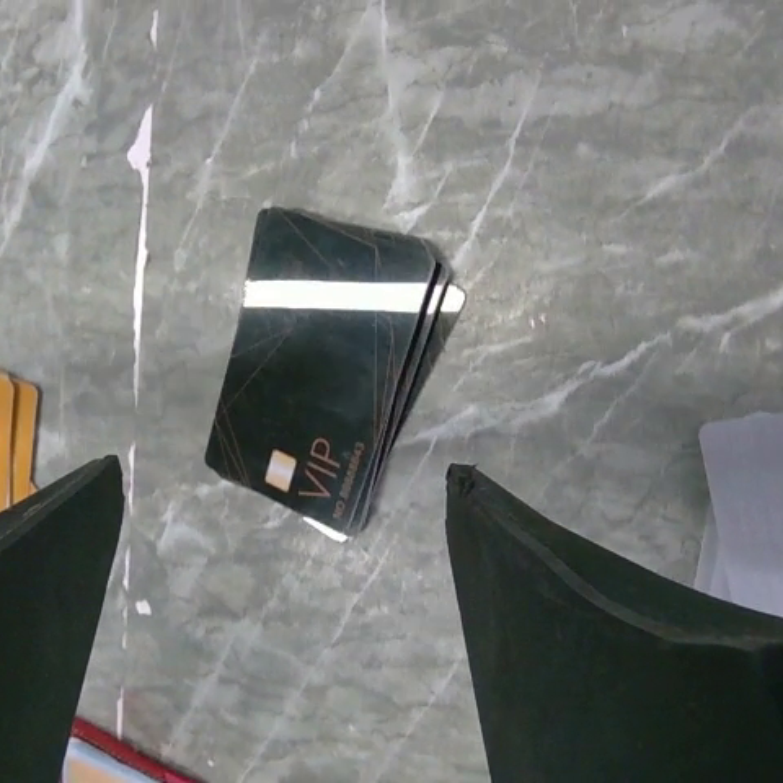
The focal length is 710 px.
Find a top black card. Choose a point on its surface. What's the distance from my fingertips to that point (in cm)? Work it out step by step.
Where the fingertips would meet: pixel (279, 477), depth ≈ 14.9 cm
Top black card: pixel (338, 278), depth ≈ 20.1 cm
Forward = object depth - fingertip depth = 20.1 - 14.9 = 5.2 cm
Right of the fingertips ≈ 1.5 cm
Down from the fingertips ≈ -5.0 cm
Total distance = √(forward² + right² + down²) = √(5.2² + 1.5² + (-5.0)²) = 7.4 cm
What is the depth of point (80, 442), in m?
0.266
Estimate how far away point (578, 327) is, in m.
0.179
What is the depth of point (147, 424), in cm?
25.0
